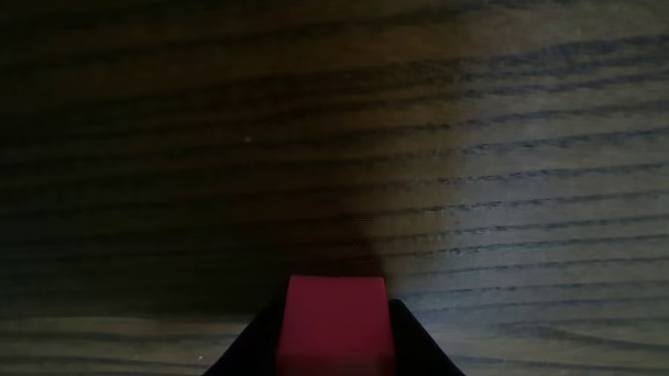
1. Say the depth of the red cube at [335, 313].
0.083m
2. Please verify whether the lens is less than 0.13m from the table at [515, 155]. Yes or no?
yes
3. Taking 0.23m as the threshold, is point [658, 197] beyond it from the camera? Yes or no?
no
4. Give me the range from the camera to point [547, 112].
0.082m
5. Is point [594, 7] nearer than 0.18m to the camera or not? Yes or no?
yes
